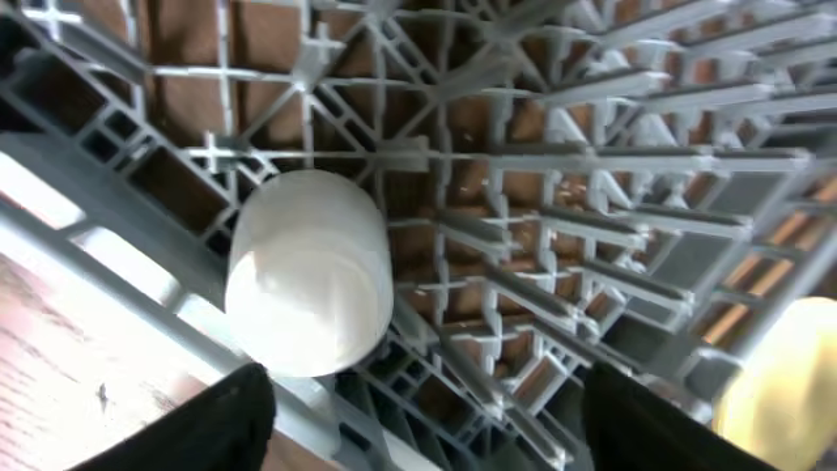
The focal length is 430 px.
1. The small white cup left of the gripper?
Yes.
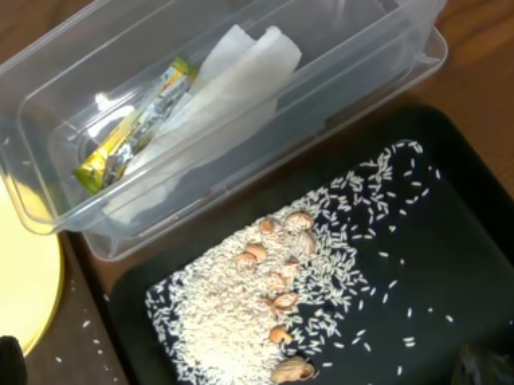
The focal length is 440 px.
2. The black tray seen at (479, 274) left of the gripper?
No.
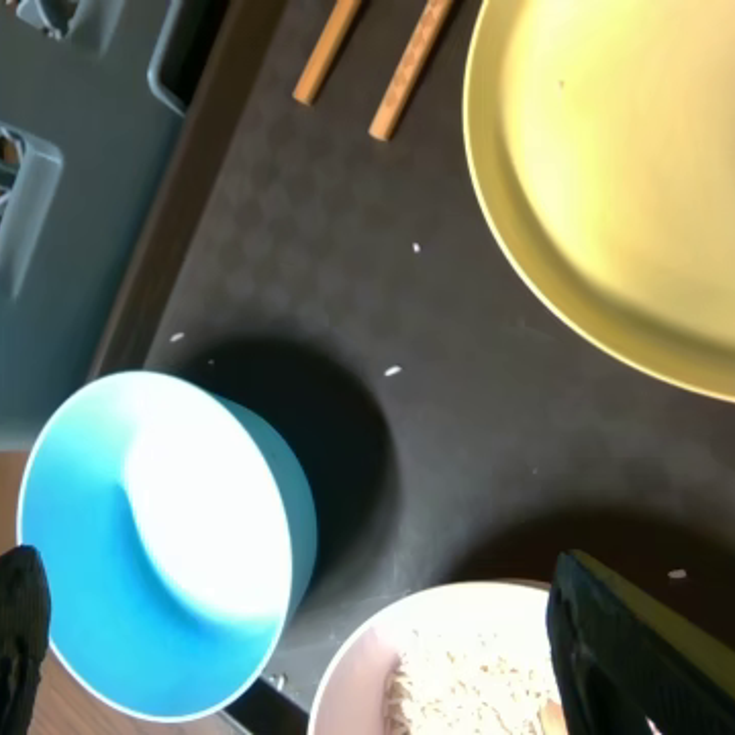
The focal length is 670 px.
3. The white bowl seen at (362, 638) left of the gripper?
No.
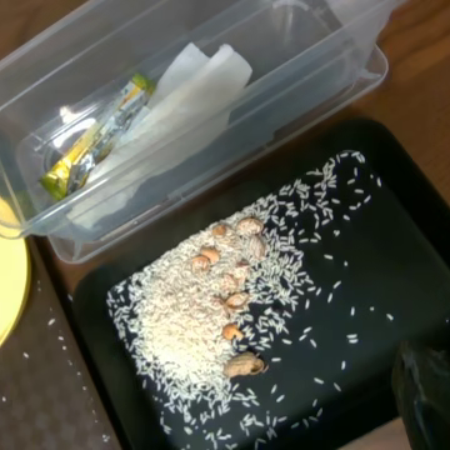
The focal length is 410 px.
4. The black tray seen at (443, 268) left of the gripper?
No.
